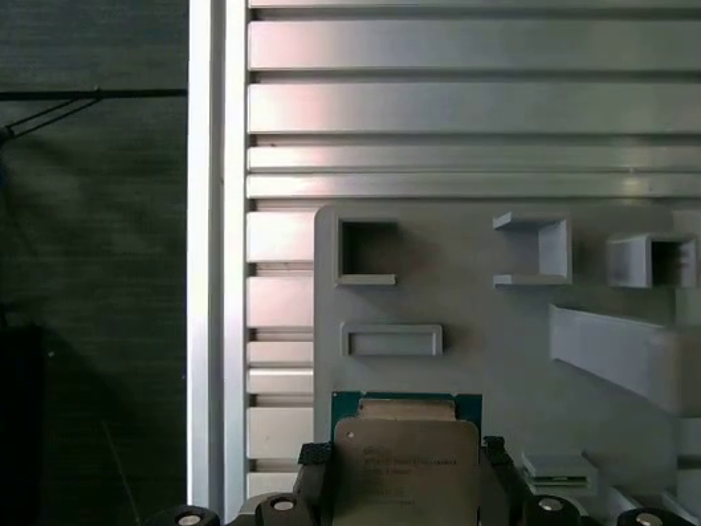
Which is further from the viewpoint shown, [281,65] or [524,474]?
[281,65]

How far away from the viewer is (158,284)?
1.200 metres

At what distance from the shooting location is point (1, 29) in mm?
1249

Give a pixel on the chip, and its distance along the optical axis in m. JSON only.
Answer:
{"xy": [406, 471], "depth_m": 0.152}

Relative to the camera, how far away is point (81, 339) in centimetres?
120.2

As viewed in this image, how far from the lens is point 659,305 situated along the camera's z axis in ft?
1.011

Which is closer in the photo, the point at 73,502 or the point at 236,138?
the point at 236,138

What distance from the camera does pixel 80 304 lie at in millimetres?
1207

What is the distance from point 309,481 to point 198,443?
219mm

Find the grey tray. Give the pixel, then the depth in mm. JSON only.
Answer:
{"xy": [483, 333], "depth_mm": 312}

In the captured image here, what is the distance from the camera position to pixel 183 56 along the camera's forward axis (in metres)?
1.217

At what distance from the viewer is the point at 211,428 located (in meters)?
0.326

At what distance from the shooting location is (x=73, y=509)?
3.914 feet

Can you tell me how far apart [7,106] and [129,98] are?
24.3cm

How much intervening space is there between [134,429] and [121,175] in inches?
22.61

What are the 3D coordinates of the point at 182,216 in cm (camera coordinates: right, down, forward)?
(-37.9, -10.5, 120.3)

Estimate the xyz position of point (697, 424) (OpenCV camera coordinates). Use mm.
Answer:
(213, 99, 312)

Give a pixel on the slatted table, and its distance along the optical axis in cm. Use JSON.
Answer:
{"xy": [483, 107], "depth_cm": 32.1}

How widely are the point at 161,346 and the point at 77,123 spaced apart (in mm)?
550

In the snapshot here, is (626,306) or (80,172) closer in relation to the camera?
(626,306)
